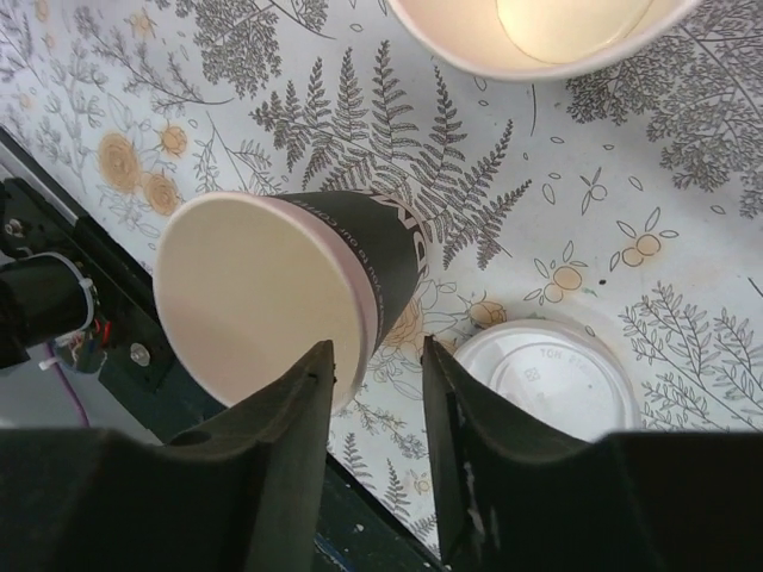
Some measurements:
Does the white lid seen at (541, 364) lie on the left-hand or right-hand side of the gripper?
right
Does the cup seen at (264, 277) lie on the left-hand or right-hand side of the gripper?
left
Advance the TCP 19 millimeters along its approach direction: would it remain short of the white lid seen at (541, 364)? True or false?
True.
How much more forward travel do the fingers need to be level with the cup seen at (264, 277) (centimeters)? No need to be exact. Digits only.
3
